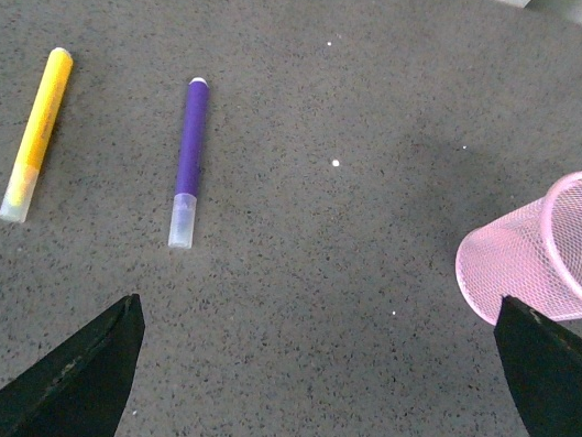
<question>What depth does the camera see the spot at pixel (14,424) at?
A) 6 cm B) 12 cm</question>
<answer>A</answer>
<question>What depth does the camera see the spot at pixel (4,195) at?
A) 13 cm B) 27 cm C) 19 cm</question>
<answer>B</answer>
<question>What depth does the camera see the spot at pixel (482,24) at?
A) 73 cm B) 45 cm C) 28 cm</question>
<answer>B</answer>
<question>What depth does the camera see the spot at pixel (224,294) at?
A) 8 cm B) 56 cm C) 15 cm D) 29 cm</question>
<answer>D</answer>
<question>What depth does the camera see the spot at pixel (8,67) at?
A) 69 cm B) 151 cm C) 31 cm</question>
<answer>C</answer>
